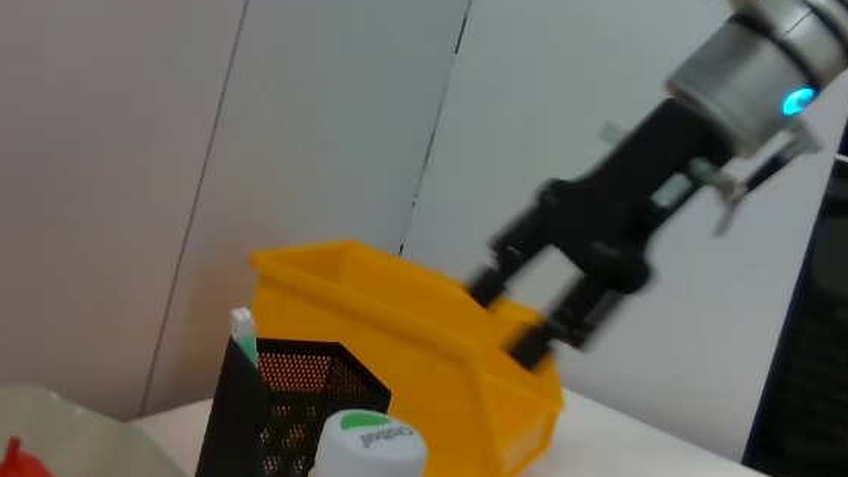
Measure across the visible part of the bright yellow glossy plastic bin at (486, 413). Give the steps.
Actual size ≈ 22.9 cm
Edge pixels: (319, 246), (532, 460)
Size in the image = √((532 − 319)² + (460 − 246)²) = 302 px
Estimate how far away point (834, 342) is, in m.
1.80
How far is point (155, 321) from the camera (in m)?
0.67
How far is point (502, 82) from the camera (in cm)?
101.1
